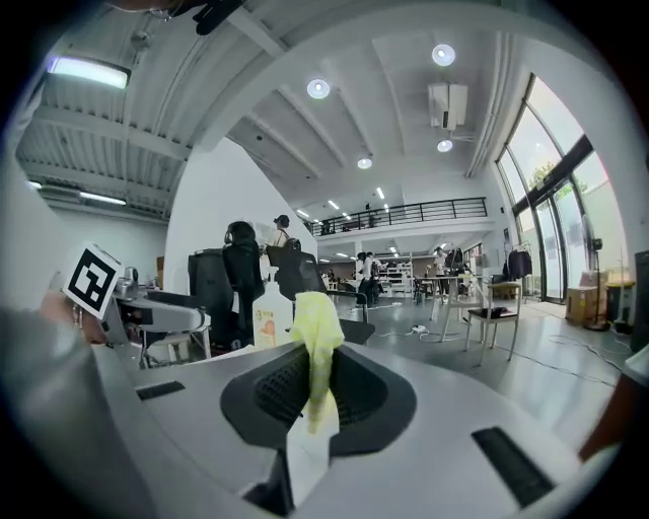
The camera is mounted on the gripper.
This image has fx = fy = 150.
What is the depth value of pixel column 200, row 180? Round it.
1.4 m

What is the depth value of pixel column 323, row 147? Round it.
4.8 m

What is the depth value of pixel column 208, row 236? Round it.
1.7 m

What is the depth value of pixel column 386, row 232? Round it.
5.4 m

What is the depth value of pixel column 183, row 282? Round it.
1.3 m

